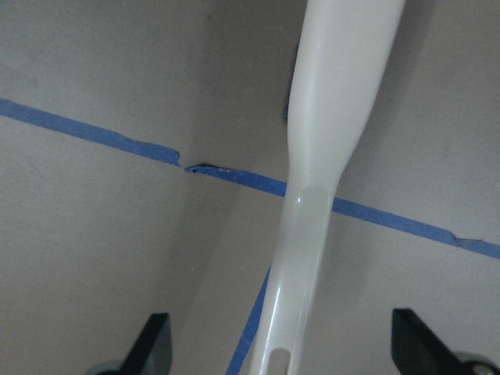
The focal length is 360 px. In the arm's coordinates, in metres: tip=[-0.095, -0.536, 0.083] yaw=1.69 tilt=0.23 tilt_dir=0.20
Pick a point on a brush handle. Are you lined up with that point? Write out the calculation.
Brush handle: at (348, 34)
Where the gripper would land: (276, 303)
Error right in the image ≈ 0.030 m
Error up in the image ≈ 0.117 m
Image right, in the arm's axes = (cos(yaw), sin(yaw)) = (cos(1.69), sin(1.69)) = (-0.119, 0.993)
Image up, in the arm's axes = (-sin(yaw), cos(yaw)) = (-0.993, -0.119)
Move = error right × image right + error up × image up = 0.030 × (-0.119, 0.993) + 0.117 × (-0.993, -0.119) = (-0.120, 0.016) m
New position = tip + move = (-0.095, -0.536) + (-0.120, 0.016) = (-0.215, -0.520) m
Distance to move = √((-0.120)² + 0.016²) = 0.121 m
Lined up (within 0.02 m)? 0.121 ≥ 0.02, so no
